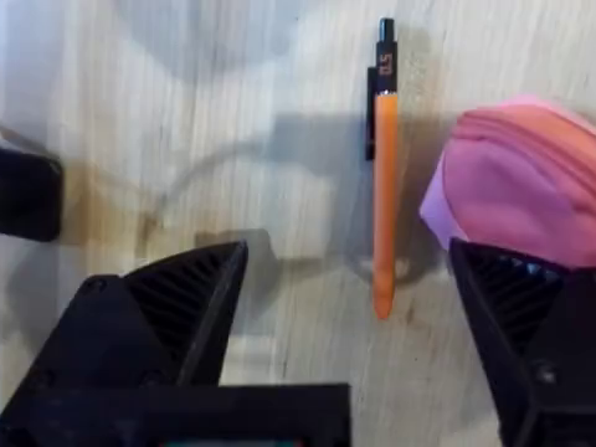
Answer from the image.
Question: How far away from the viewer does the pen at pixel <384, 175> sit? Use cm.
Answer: Around 21.6 centimetres.

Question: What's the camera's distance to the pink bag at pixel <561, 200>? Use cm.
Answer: It's 13.8 centimetres away.

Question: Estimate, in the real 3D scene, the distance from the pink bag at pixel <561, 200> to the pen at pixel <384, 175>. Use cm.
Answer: Straight line: 9.1 centimetres.

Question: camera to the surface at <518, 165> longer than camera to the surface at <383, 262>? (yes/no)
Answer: no

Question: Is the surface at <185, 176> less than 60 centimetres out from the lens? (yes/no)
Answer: yes

